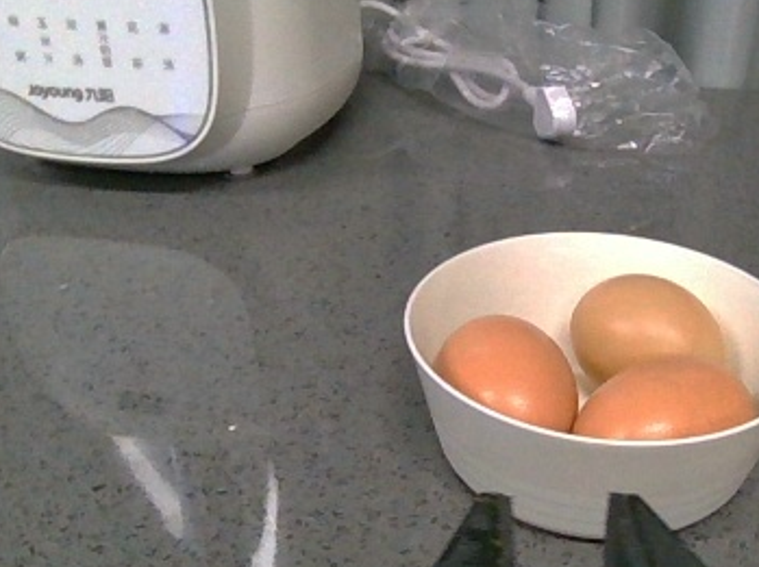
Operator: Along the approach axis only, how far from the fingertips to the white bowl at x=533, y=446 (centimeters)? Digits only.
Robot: 10
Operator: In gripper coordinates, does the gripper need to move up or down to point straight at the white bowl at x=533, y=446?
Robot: down
